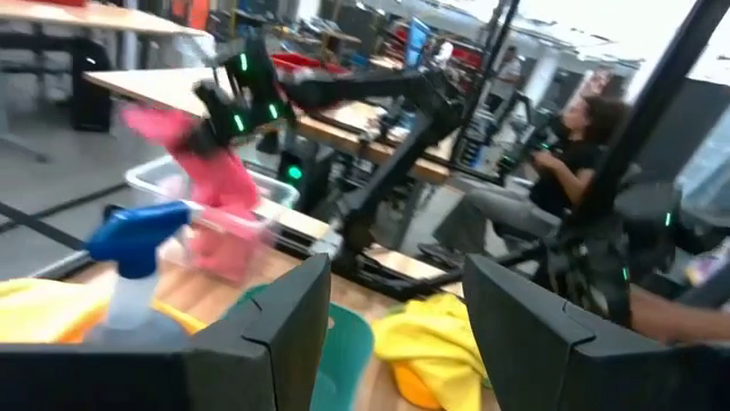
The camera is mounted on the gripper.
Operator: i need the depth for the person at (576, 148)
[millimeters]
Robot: I'd say 1930 millimeters.
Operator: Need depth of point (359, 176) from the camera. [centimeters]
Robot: Point (359, 176) sits about 277.6 centimeters away.
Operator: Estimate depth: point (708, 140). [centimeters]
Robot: About 291.2 centimeters from the camera.
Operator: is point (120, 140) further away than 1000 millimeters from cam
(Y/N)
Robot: Y
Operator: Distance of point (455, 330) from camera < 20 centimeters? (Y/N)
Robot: N
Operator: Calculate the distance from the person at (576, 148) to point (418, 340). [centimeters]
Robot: About 176.3 centimeters.
